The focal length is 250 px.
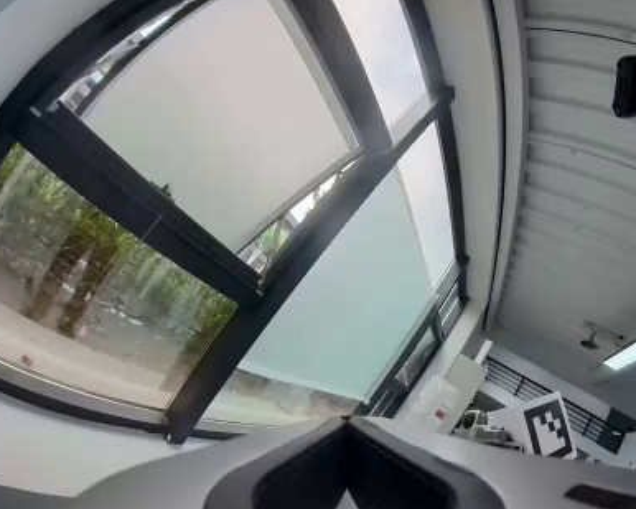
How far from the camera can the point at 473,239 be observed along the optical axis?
2.14m

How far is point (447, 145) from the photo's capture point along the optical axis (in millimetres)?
1548

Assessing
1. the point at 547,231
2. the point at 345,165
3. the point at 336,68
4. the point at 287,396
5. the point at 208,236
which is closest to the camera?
the point at 208,236

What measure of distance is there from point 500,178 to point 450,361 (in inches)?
87.53

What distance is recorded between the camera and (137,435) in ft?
2.13

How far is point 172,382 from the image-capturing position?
85.9 centimetres

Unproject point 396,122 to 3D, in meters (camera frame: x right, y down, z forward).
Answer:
(0.386, -0.691, 1.205)

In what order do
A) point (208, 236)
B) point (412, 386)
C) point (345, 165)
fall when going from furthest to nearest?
1. point (412, 386)
2. point (345, 165)
3. point (208, 236)

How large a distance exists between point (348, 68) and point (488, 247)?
204.1 cm

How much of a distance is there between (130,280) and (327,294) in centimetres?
87.5

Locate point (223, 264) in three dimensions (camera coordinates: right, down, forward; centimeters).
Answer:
(-29.6, 2.6, 76.6)

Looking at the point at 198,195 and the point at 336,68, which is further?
the point at 198,195

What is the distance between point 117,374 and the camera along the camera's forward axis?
721mm

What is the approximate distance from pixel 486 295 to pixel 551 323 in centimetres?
102.3

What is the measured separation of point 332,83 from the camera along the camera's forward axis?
89.5 centimetres

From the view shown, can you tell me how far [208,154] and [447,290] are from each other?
7.518 feet

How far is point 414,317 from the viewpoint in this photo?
7.001 feet

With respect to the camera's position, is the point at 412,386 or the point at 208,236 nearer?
the point at 208,236

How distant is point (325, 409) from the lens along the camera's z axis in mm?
1663

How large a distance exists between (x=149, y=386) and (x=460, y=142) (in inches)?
85.91

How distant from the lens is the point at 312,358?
1.35m

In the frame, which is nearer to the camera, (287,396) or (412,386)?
(287,396)

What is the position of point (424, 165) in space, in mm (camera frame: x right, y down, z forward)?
(673, -597, 1523)
